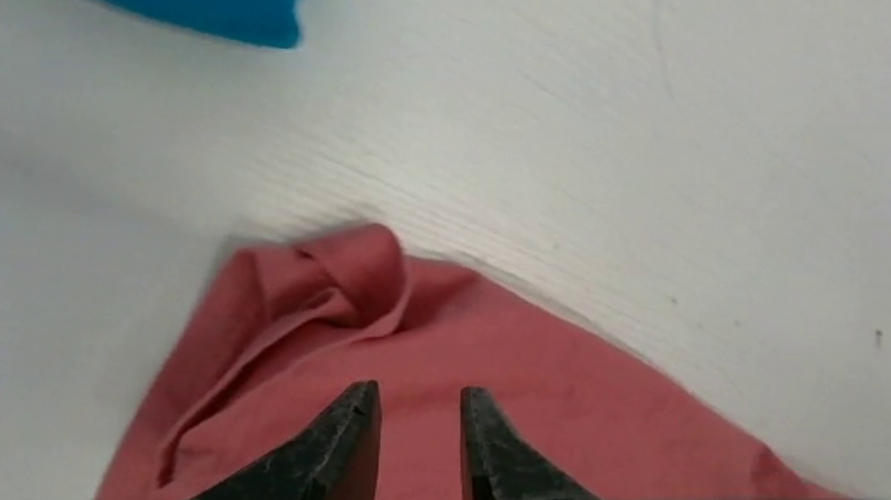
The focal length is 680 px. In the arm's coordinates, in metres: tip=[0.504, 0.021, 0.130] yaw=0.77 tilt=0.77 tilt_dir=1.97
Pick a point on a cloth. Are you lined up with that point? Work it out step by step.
Cloth: pixel (294, 322)
Where the gripper would land if lowered vertically: (341, 327)
Gap right in the image ≈ -0.016 m
Gap up in the image ≈ 0.004 m
Image right, in the arm's axes = (cos(yaw), sin(yaw)) = (cos(0.77), sin(0.77)) = (0.718, 0.696)
Image up, in the arm's axes = (-sin(yaw), cos(yaw)) = (-0.696, 0.718)
Move = gap right × image right + gap up × image up = -0.016 × (0.718, 0.696) + 0.004 × (-0.696, 0.718) = (-0.014, -0.008) m
Goal = tip + move = (0.504, 0.021) + (-0.014, -0.008) = (0.490, 0.013) m
Distance to move = √((-0.014)² + (-0.008)²) = 0.016 m
Lined up (within 0.02 m)? 0.016 < 0.02, so yes
